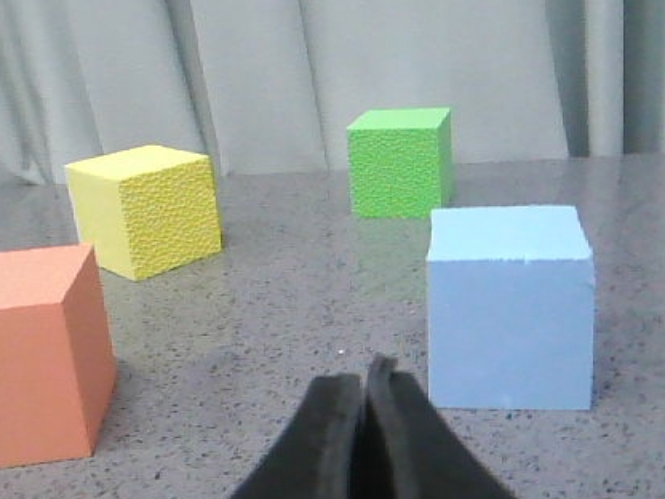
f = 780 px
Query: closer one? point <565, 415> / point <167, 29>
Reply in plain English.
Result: Of point <565, 415> and point <167, 29>, the camera is closer to point <565, 415>.
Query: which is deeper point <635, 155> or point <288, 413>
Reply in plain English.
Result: Of the two, point <635, 155> and point <288, 413>, the farther is point <635, 155>.
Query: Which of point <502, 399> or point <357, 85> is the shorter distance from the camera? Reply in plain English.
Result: In this photo, of point <502, 399> and point <357, 85>, the one closer to the camera is point <502, 399>.
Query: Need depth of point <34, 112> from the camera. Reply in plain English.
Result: The picture puts point <34, 112> at a depth of 675 mm.
